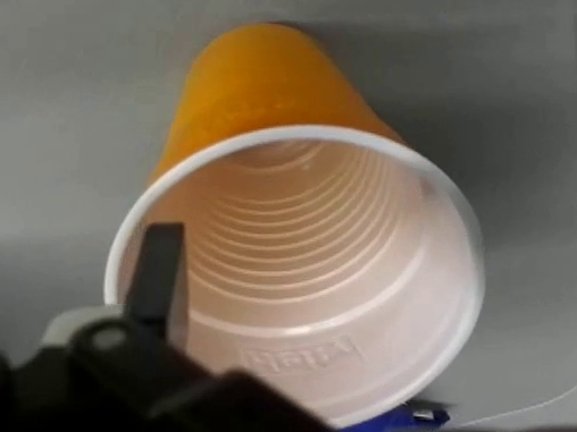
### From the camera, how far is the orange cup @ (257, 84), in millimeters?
Around 209 mm

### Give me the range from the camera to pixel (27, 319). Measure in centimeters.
Around 33.8 cm

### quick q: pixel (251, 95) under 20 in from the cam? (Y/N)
Y

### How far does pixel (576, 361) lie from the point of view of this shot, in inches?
Around 14.7 in

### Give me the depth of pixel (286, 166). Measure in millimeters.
Around 290 mm

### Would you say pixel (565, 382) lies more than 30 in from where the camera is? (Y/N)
N

